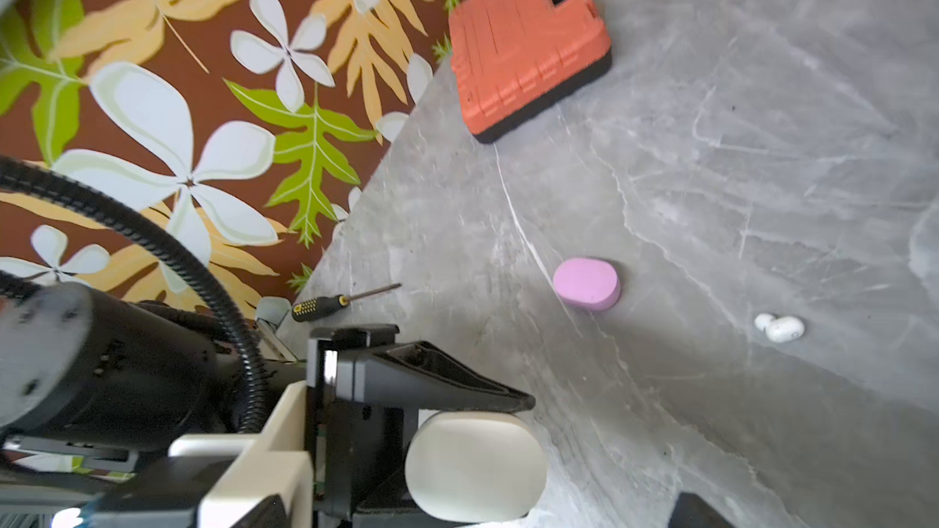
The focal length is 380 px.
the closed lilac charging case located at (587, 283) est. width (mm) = 60
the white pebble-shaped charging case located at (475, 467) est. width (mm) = 59
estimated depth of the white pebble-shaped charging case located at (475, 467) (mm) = 158
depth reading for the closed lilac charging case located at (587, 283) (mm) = 340
